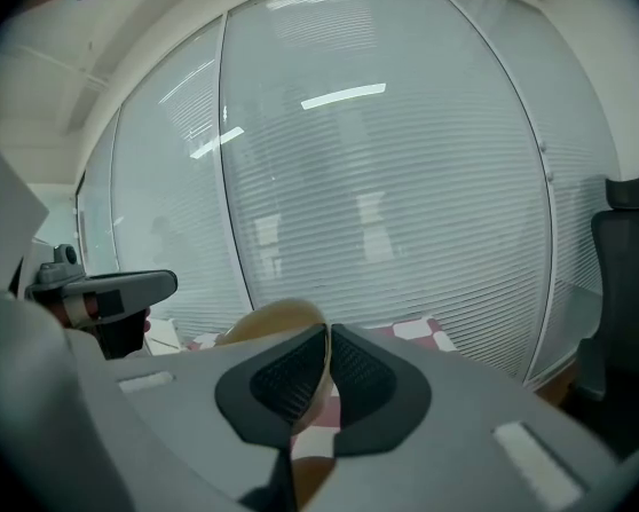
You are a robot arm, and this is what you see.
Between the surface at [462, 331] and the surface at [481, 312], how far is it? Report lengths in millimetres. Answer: approximately 86 millimetres
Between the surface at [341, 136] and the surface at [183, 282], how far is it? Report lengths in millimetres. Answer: approximately 771 millimetres
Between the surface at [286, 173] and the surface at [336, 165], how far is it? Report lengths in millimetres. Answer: approximately 139 millimetres
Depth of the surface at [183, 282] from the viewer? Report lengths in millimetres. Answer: approximately 611 millimetres
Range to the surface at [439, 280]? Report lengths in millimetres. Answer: approximately 410 millimetres
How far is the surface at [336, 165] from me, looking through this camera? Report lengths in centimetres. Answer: approximately 41.4 centimetres
